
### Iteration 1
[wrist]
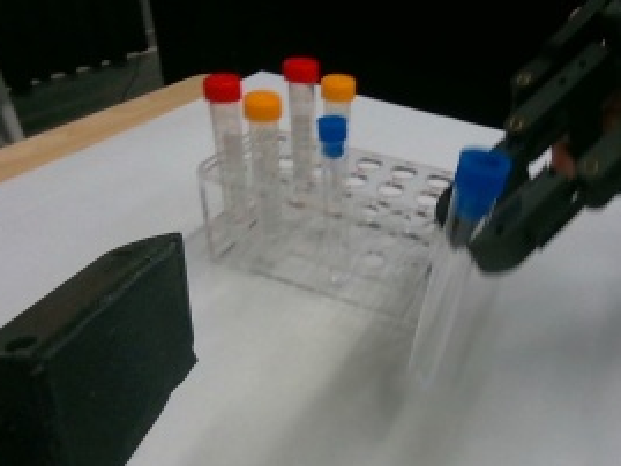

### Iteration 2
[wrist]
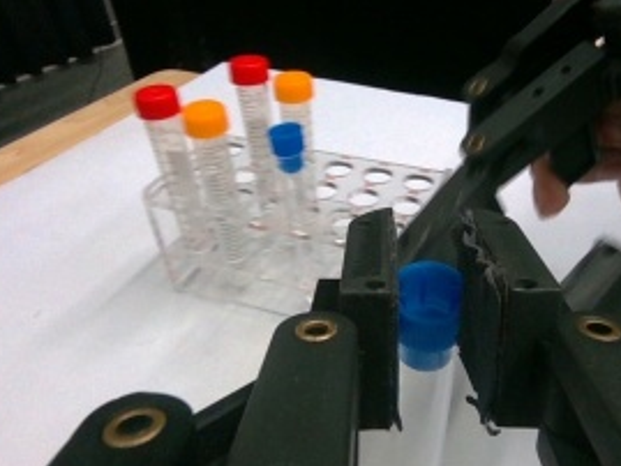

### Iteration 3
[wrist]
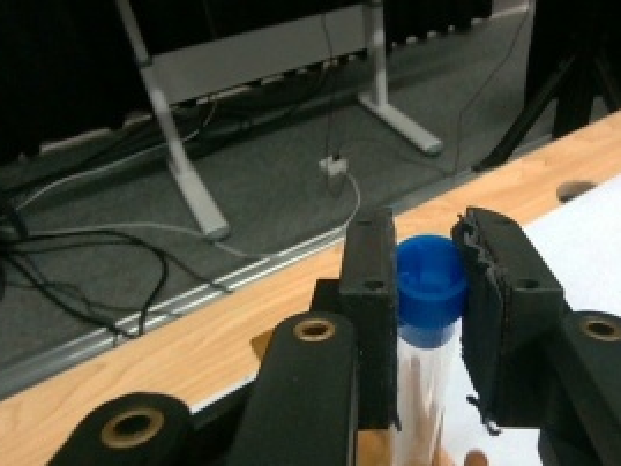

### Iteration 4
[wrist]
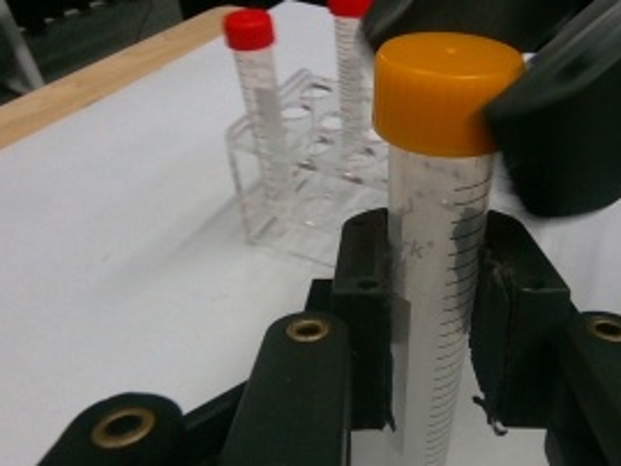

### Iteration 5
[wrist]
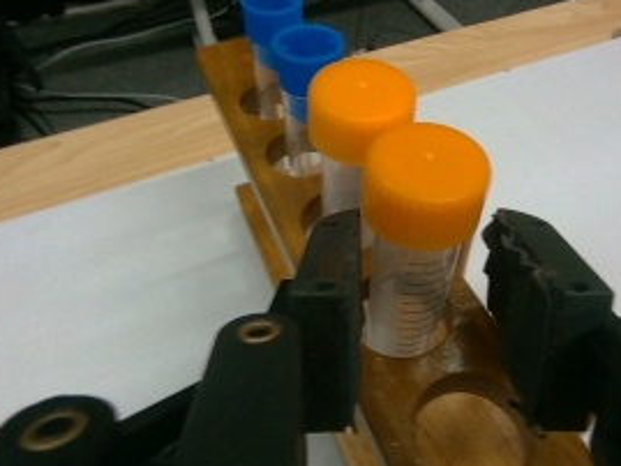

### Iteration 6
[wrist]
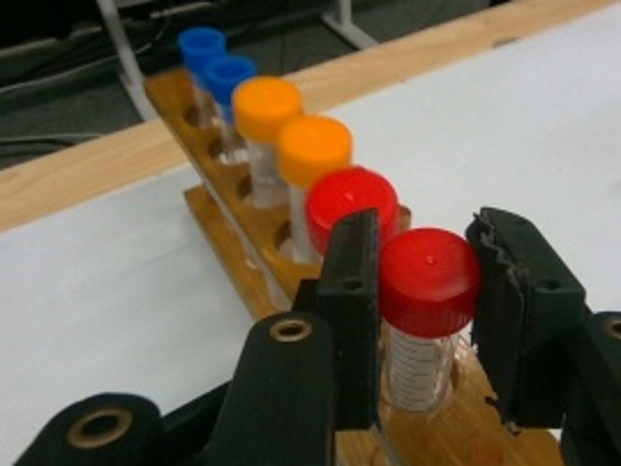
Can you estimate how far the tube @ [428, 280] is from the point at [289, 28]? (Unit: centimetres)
194.9cm
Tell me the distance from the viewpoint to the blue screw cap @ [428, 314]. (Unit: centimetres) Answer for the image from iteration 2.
8.9cm
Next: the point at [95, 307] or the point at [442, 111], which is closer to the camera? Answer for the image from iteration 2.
The point at [95, 307]
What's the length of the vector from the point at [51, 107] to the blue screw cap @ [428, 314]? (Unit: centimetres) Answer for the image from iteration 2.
229.5cm
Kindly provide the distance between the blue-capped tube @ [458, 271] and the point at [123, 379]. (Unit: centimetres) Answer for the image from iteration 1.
12.8cm
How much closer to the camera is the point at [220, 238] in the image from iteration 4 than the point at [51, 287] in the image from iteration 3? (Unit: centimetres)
110.1cm
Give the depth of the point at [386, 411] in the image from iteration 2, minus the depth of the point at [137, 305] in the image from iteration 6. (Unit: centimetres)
-18.6cm
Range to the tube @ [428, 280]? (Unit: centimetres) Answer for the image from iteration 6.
8.8cm
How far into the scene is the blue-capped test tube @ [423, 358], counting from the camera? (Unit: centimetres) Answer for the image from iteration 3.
9.9cm
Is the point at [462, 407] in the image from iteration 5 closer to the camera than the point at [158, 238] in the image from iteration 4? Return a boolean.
True
